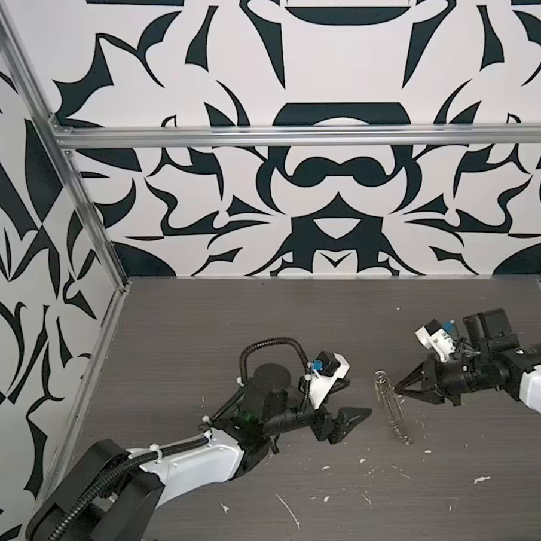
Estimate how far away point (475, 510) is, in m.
0.853
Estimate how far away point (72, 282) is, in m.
1.047
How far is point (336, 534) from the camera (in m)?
0.827
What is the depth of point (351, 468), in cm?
89.8
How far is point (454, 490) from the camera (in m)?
0.876
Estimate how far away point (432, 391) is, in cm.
72.8
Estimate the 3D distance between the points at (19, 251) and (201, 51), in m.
0.507
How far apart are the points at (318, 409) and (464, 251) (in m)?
0.703
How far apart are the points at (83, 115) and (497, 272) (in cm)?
108.0
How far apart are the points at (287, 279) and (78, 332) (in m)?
0.532
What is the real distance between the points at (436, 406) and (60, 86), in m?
0.933
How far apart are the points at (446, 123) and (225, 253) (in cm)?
62.6
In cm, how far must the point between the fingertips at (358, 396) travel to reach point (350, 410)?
7.0
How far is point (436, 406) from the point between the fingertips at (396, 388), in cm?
7.7
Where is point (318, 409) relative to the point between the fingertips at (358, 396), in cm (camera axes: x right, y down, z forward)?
-7.2, 0.9, -7.4
